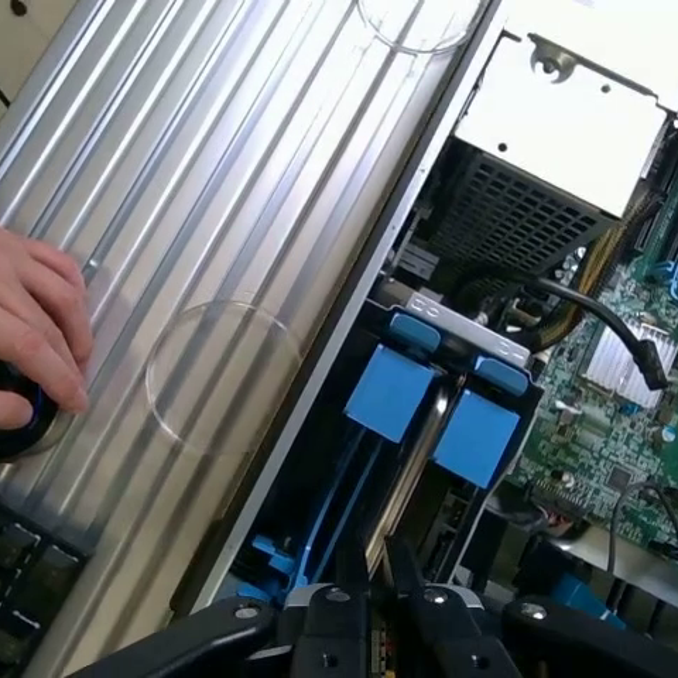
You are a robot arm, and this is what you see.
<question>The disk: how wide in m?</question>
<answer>Roughly 0.021 m.</answer>
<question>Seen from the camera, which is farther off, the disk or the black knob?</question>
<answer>The black knob.</answer>
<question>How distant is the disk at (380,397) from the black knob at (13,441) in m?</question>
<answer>Roughly 0.230 m.</answer>
